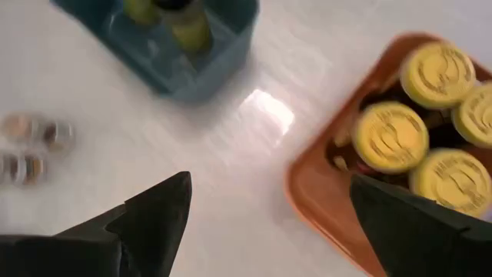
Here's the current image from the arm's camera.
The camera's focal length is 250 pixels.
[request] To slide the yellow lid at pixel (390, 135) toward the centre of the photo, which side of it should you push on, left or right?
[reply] right
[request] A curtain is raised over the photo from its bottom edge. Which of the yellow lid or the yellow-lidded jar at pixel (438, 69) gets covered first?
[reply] the yellow lid
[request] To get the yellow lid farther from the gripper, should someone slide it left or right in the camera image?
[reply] right
